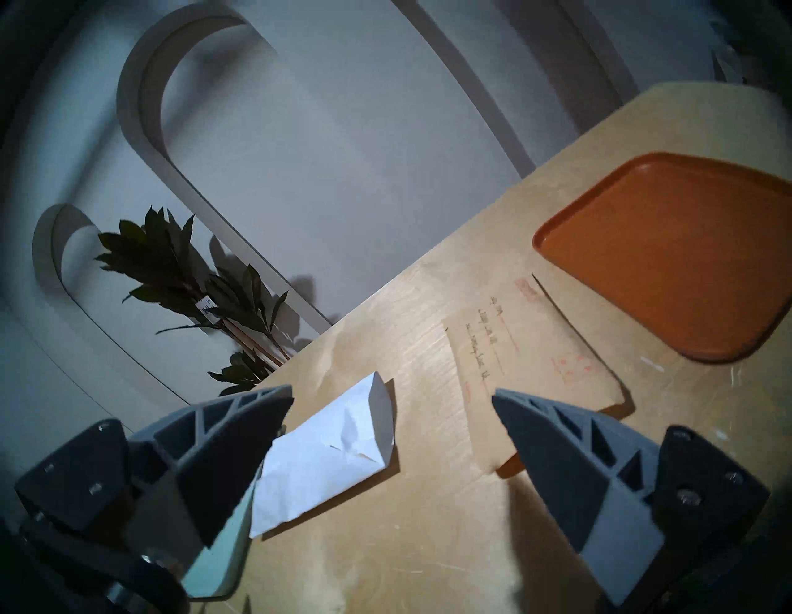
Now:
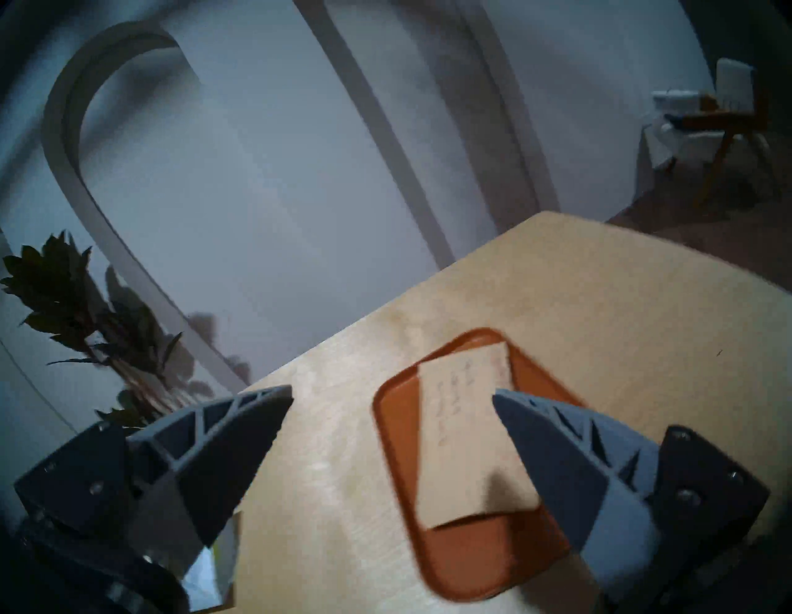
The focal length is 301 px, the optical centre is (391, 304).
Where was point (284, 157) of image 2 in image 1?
[366, 109]
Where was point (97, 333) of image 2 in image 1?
[207, 299]
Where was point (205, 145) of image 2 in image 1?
[288, 111]
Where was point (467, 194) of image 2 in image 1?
[556, 126]
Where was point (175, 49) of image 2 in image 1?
[245, 26]
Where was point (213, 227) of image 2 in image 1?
[305, 191]
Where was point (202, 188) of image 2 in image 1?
[290, 154]
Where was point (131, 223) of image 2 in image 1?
[228, 197]
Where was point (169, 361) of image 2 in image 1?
[276, 321]
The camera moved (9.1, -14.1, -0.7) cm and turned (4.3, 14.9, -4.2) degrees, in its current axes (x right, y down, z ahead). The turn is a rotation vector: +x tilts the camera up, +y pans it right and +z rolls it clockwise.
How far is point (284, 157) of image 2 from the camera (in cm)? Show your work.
In image 1: (366, 109)
Lens distortion: too large to triangulate
Depth: about 125.1 cm
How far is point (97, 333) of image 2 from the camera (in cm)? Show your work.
In image 1: (207, 299)
Lens distortion: too large to triangulate
Depth: about 109.9 cm
